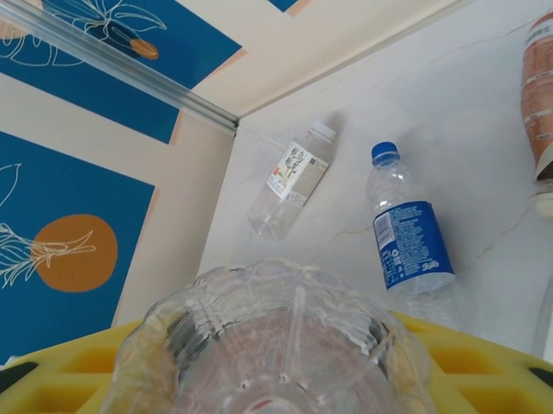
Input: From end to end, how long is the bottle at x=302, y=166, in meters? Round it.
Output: 0.20 m, roughly.
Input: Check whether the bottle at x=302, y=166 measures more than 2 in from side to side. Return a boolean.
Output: True
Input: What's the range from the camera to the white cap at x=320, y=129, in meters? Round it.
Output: 0.51 m or so.
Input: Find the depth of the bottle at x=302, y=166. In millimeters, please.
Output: Approximately 500 mm.
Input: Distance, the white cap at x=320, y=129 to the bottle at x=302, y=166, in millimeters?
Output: Around 64 mm.
